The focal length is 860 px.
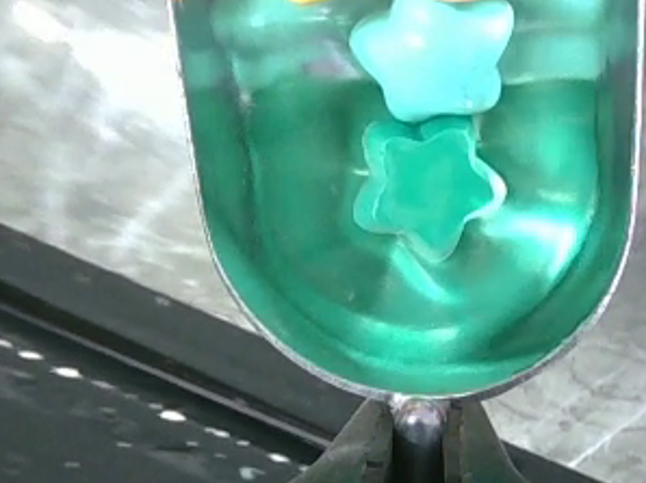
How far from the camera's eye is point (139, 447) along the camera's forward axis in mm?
304

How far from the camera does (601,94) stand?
0.114 metres

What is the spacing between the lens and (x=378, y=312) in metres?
0.126

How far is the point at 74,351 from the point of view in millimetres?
302

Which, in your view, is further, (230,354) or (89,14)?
(230,354)

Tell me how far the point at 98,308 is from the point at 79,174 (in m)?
0.046

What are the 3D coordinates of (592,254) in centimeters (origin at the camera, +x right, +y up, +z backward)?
(3.8, -0.2, -11.7)

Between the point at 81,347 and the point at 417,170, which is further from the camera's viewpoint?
the point at 81,347

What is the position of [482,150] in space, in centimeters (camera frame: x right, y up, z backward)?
(2.2, 1.3, -11.9)

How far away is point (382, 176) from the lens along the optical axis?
0.398 ft

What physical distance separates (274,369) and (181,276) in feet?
0.140

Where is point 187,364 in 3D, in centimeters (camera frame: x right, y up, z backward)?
(-4.5, -4.2, -29.6)

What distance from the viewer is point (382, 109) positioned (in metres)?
0.120

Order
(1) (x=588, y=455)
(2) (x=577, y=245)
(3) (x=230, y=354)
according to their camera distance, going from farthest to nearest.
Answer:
(3) (x=230, y=354) → (1) (x=588, y=455) → (2) (x=577, y=245)

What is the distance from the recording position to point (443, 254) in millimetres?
122

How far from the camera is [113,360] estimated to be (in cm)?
30.1

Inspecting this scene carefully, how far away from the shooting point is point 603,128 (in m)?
0.114

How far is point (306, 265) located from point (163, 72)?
158 mm

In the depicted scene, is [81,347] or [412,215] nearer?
[412,215]

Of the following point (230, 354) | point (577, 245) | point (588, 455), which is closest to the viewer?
point (577, 245)

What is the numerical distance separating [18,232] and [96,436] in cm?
7.4

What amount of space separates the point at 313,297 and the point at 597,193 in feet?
0.143

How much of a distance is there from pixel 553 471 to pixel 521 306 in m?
0.174
